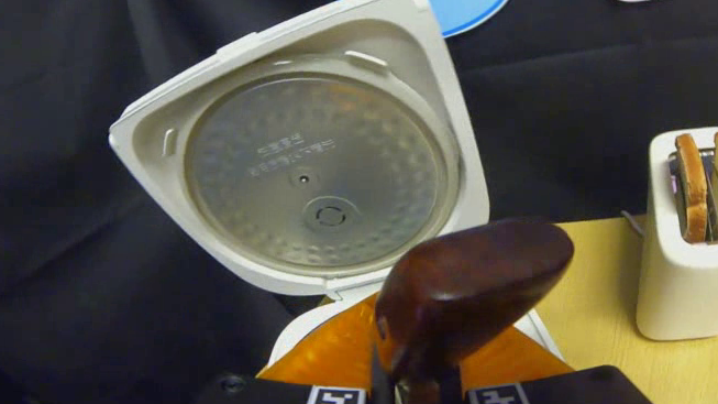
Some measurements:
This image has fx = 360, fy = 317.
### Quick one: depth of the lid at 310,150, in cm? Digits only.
22.5

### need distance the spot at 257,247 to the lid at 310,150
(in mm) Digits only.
120

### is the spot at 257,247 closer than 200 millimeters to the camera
no

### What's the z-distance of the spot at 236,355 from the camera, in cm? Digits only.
76.2

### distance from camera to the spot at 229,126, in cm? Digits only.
21.0

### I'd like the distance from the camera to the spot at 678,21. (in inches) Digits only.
10.3

